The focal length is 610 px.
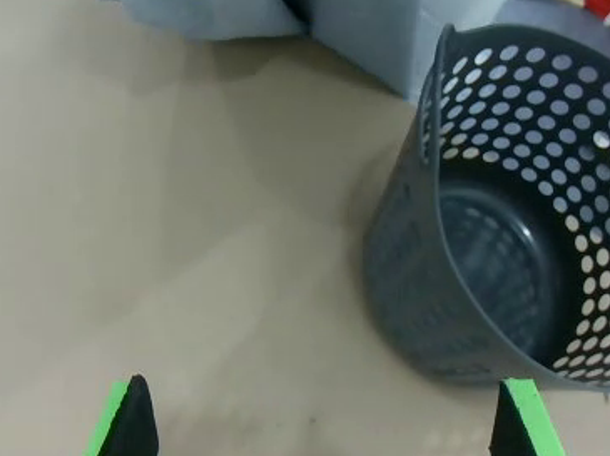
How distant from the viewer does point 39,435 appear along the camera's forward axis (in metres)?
0.409

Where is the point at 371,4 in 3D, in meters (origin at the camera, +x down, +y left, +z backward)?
(-0.178, -0.052, -0.459)

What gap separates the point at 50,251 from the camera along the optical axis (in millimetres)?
460

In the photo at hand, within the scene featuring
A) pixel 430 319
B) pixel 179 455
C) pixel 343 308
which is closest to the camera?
pixel 430 319

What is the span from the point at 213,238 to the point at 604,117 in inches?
12.80

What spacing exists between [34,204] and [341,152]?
0.272 meters

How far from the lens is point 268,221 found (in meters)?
0.505

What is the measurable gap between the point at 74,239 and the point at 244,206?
144 millimetres

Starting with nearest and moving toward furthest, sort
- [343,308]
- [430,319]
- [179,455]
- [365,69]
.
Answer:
[430,319]
[179,455]
[343,308]
[365,69]

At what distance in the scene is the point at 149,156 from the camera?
1.657ft

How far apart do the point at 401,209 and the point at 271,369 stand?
0.599 ft

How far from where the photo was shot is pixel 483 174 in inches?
20.90

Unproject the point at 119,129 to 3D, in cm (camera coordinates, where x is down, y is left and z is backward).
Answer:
(-8.5, 16.2, -50.8)

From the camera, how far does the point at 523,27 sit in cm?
37.6

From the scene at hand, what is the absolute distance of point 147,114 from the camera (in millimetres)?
519

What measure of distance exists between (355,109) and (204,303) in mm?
230

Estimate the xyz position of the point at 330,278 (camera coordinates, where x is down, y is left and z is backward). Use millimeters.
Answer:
(41, -20, -498)

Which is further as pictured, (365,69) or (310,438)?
(365,69)

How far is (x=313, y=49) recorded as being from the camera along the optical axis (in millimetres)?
575

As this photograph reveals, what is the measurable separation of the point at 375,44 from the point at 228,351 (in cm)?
29.0

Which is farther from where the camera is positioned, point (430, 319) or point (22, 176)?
point (22, 176)

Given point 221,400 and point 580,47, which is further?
point 221,400

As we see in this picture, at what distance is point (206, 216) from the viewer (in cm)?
49.6
